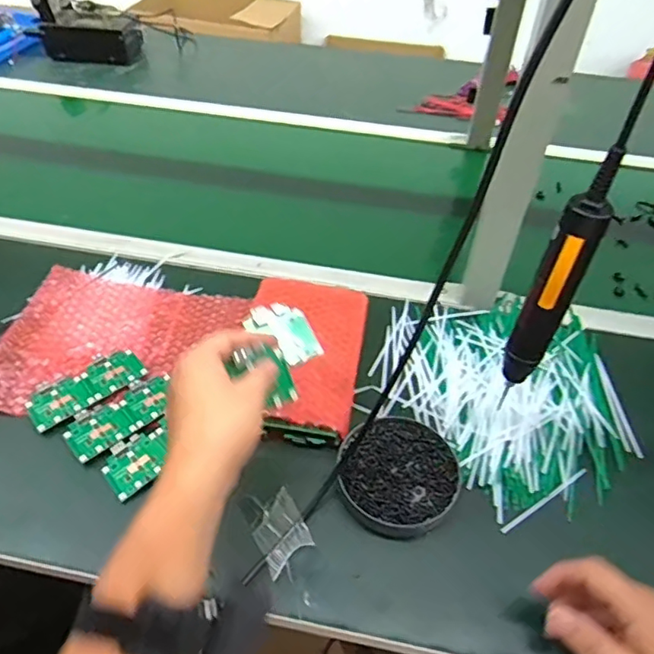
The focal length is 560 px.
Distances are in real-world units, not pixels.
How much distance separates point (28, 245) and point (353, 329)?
48.1 centimetres

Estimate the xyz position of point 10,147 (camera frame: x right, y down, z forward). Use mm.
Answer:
(-567, -322, 995)

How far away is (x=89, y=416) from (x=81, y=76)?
95.6 centimetres

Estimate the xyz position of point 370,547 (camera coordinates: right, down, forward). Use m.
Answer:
(0.039, 0.195, 0.491)

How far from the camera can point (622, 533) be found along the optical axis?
20.35 inches

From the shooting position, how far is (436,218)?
899 mm

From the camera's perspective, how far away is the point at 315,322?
63.9 centimetres

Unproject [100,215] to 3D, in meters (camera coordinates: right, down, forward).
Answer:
(-0.427, -0.210, 1.049)

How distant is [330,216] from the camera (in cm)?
98.3

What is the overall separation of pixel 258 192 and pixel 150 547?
2.521ft

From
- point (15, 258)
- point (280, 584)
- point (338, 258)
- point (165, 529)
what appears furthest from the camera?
point (338, 258)

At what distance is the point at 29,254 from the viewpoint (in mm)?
766

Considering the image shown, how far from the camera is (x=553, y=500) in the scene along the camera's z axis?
534mm

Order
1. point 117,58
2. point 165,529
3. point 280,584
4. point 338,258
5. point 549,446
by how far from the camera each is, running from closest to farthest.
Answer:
point 165,529, point 280,584, point 549,446, point 338,258, point 117,58

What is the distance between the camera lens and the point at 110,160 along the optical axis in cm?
100.8

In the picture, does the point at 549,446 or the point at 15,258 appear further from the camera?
the point at 15,258

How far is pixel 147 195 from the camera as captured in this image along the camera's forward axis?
1.035 meters

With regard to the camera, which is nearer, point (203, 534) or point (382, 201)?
point (203, 534)

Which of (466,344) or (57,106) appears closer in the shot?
(466,344)

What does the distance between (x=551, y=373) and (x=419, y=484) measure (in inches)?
8.74

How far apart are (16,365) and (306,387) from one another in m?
0.310

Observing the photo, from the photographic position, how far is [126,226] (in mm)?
1064

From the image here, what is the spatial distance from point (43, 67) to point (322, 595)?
1270 millimetres
